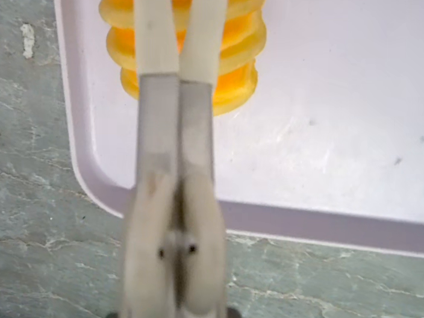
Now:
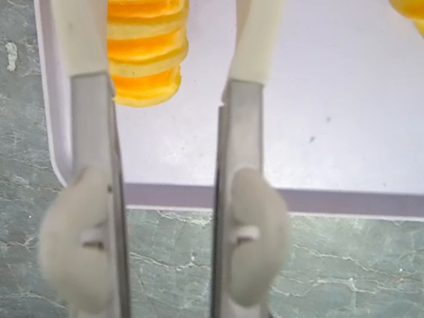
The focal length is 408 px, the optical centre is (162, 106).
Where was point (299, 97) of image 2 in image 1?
[388, 109]
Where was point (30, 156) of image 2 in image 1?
[50, 155]
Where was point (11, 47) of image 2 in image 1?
[27, 30]
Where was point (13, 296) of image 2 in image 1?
[34, 295]
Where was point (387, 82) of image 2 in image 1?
out of view
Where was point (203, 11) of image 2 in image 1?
out of view
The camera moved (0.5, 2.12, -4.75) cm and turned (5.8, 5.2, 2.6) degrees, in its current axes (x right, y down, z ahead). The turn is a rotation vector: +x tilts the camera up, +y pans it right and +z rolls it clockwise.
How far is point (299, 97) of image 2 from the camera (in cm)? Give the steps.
Same point in image 1: (388, 109)
Lens distortion: small
Corrected for the turn = (388, 109) rotated by (-5.8, -5.2, -2.6) degrees = (344, 140)
Shift in x = 344 - 299 = 45 px
Pixels from centre = 344 - 162 = 182 px
Depth = (focal length · move right - pixels from centre · move ahead) / shift = (408 · 0.5 - 182 · (-4.75)) / 45 = (204 - (-864.5)) / 45 = 1068.5 / 45 = 23.7 cm
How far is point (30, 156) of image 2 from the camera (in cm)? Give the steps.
Same point in image 1: (50, 155)
Lens distortion: small
Corrected for the turn = (50, 155) rotated by (-5.8, -5.2, -2.6) degrees = (10, 206)
Shift in y = 206 - 156 = 50 px
Pixels from centre = 206 - 106 = 100 px
Depth = (focal length · move down - pixels from centre · move ahead) / shift = (408 · 2.12 - 100 · (-4.75)) / 50 = (864.96 - (-475)) / 50 = 1339.96 / 50 = 26.8 cm
